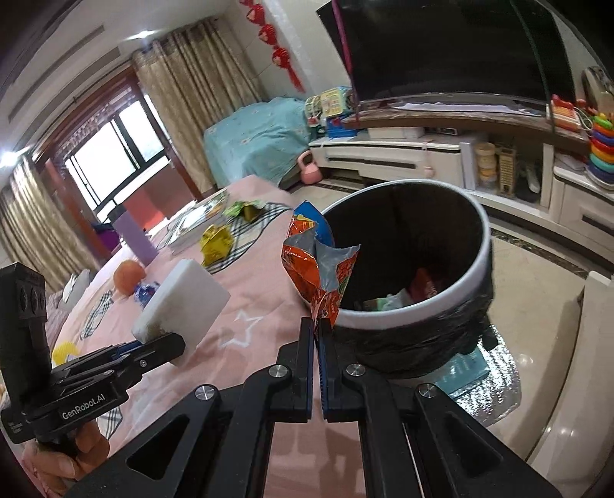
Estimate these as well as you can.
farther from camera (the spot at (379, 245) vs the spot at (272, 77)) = the spot at (272, 77)
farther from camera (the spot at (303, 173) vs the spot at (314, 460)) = the spot at (303, 173)
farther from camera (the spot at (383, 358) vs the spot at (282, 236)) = the spot at (282, 236)
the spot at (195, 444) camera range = 4 centimeters
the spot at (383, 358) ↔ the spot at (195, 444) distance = 16 centimeters
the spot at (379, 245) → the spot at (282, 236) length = 14 centimeters
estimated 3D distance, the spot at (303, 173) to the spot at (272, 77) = 123 centimeters
